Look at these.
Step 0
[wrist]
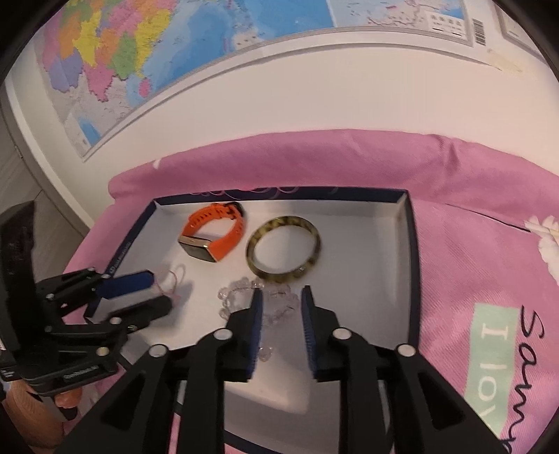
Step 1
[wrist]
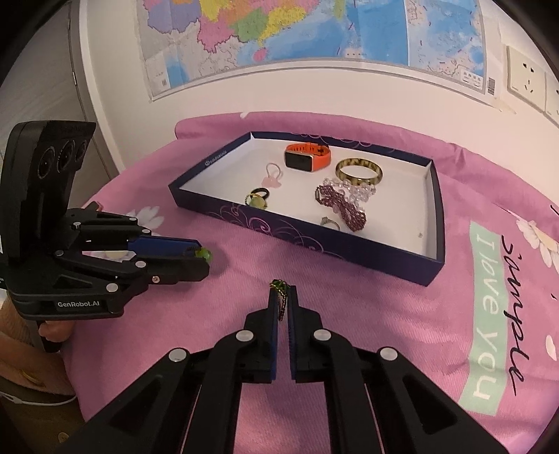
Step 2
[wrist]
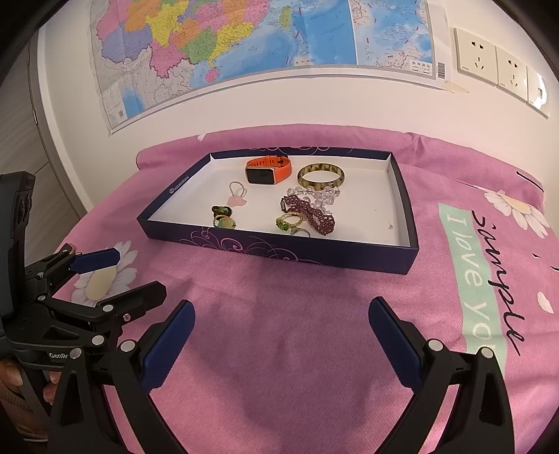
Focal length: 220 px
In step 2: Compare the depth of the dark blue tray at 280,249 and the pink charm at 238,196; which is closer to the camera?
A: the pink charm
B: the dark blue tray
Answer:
B
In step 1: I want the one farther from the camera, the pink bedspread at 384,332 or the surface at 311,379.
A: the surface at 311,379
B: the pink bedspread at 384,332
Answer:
B
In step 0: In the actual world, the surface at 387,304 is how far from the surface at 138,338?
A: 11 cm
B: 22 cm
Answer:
B
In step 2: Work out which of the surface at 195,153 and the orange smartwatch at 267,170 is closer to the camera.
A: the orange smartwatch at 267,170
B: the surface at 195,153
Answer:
A
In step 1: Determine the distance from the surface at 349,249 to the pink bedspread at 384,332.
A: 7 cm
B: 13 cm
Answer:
A
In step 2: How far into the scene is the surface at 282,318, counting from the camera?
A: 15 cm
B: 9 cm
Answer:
A
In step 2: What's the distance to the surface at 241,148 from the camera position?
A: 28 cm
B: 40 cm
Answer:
B
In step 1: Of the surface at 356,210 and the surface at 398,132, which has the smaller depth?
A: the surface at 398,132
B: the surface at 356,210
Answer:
B
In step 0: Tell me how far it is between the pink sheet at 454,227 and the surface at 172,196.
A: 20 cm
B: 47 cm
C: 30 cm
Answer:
C
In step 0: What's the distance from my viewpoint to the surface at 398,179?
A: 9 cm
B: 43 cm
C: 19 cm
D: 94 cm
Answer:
C
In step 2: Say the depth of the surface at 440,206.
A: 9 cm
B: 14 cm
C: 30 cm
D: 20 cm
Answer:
D
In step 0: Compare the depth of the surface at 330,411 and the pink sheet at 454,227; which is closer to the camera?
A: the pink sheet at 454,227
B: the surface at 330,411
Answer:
B
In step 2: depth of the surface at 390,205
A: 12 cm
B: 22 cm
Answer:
B
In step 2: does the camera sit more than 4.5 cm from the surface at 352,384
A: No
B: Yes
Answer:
B
